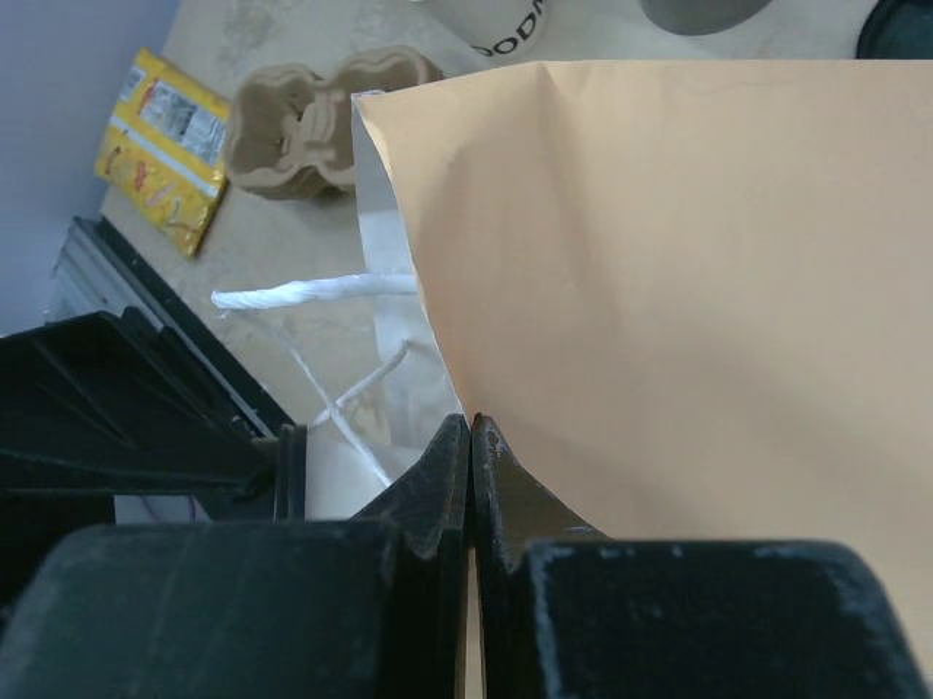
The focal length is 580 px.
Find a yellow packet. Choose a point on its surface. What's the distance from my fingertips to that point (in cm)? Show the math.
Where the fingertips would meet: pixel (472, 427), depth ≈ 14.9 cm
Yellow packet: pixel (166, 127), depth ≈ 64.2 cm
Forward = object depth - fingertip depth = 64.2 - 14.9 = 49.3 cm
Right of the fingertips ≈ -35.1 cm
Down from the fingertips ≈ -28.0 cm
Total distance = sqrt(forward^2 + right^2 + down^2) = sqrt(49.3^2 + (-35.1)^2 + (-28.0)^2) = 66.7 cm
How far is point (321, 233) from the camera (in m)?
0.544
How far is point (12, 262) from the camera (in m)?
0.747
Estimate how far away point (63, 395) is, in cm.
17.1
